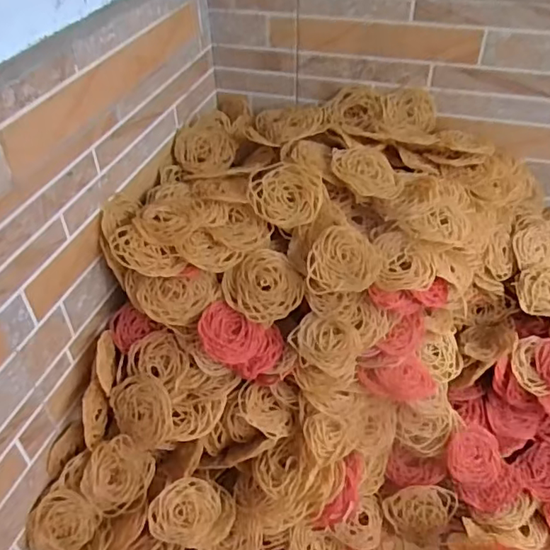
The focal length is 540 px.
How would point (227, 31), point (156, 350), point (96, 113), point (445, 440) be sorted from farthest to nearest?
point (227, 31) > point (445, 440) > point (156, 350) > point (96, 113)

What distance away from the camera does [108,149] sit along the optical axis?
469mm

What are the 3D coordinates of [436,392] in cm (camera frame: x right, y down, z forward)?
(16.2, 11.8, 54.7)

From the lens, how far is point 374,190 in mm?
505

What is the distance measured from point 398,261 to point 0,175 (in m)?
0.321

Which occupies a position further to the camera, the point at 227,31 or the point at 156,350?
the point at 227,31

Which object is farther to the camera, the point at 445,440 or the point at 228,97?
the point at 228,97

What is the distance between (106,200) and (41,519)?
0.925 feet

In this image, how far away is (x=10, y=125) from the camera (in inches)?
14.03

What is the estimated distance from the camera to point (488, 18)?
53.2 cm

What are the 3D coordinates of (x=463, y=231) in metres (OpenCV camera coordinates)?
(0.174, -0.040, 0.507)

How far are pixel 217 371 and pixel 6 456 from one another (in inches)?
7.17

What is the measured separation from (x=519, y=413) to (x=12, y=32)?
571 millimetres

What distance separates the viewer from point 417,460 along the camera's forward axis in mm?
556

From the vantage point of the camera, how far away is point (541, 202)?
2.029 ft

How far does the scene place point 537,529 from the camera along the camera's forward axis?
1.740 ft

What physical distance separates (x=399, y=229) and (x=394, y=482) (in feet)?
0.845

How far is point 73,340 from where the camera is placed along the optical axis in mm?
473

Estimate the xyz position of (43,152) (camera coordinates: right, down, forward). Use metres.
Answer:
(-0.168, -0.089, 0.392)

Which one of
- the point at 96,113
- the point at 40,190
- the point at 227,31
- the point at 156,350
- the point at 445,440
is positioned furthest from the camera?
the point at 227,31

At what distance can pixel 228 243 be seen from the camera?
482mm

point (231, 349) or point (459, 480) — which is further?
point (459, 480)

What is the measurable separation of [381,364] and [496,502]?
0.617 feet
